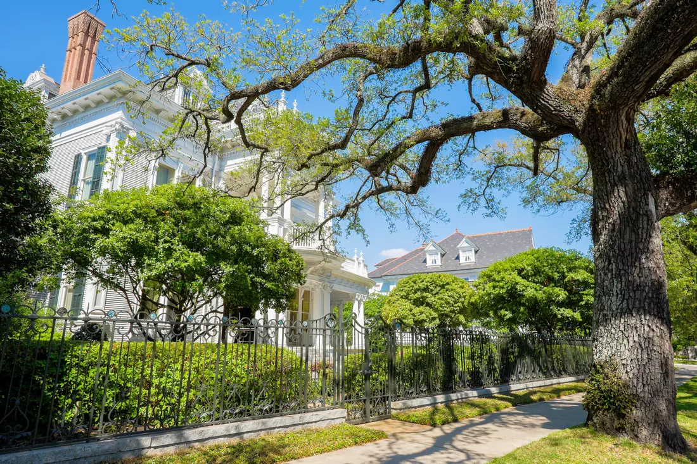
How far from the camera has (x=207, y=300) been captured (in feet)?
36.4

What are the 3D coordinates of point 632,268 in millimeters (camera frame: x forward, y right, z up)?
(6613, 4392, -559)

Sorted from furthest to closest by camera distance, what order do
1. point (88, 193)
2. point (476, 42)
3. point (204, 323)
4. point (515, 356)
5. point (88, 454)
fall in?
1. point (88, 193)
2. point (515, 356)
3. point (476, 42)
4. point (204, 323)
5. point (88, 454)

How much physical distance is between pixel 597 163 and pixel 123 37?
344 inches

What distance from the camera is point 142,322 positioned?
581 centimetres

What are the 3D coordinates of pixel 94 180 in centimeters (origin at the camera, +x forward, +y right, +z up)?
(1630, -971, 196)

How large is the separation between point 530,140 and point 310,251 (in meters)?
9.54

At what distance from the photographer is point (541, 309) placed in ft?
56.6

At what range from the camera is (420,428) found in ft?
25.4

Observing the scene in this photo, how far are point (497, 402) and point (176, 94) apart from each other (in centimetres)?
1823

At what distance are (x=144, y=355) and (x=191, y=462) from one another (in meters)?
1.47

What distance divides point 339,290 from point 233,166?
8245mm

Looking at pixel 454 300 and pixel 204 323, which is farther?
pixel 454 300

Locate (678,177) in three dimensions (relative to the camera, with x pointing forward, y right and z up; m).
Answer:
(7.46, 5.77, 0.95)

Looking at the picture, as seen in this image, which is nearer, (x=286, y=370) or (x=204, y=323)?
(x=204, y=323)

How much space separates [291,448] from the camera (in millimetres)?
5844

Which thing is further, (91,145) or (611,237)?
(91,145)

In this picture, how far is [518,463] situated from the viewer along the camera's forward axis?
5.33 m

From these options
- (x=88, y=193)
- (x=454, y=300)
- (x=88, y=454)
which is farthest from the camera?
(x=454, y=300)

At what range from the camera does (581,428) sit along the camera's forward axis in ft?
22.7

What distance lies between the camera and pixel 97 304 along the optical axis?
48.3 feet

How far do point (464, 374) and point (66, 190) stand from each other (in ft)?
54.7

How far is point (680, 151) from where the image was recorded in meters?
7.92
